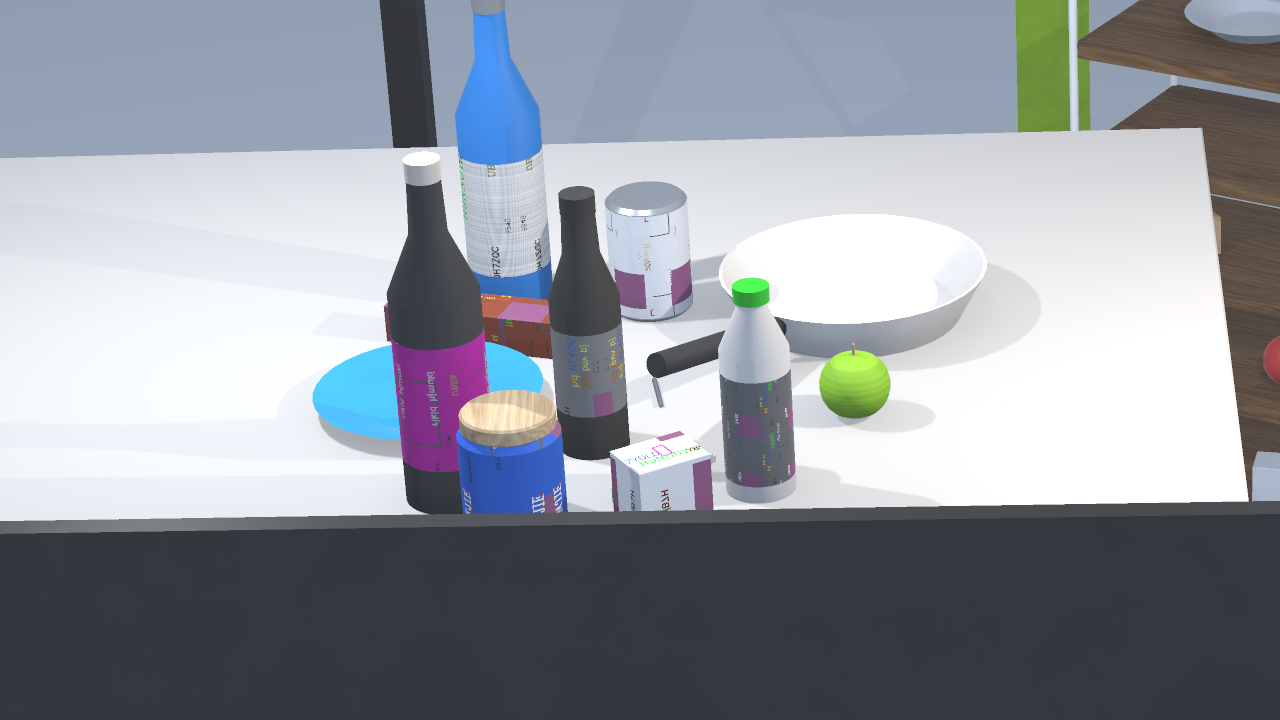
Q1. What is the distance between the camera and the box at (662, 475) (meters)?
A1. 3.11

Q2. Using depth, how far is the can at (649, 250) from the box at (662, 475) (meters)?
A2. 0.43

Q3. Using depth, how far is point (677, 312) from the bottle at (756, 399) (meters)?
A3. 0.39

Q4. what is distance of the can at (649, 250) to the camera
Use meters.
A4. 3.50

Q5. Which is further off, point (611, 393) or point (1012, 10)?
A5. point (1012, 10)

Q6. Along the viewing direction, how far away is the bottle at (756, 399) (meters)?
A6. 3.16

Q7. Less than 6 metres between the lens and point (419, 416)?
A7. yes

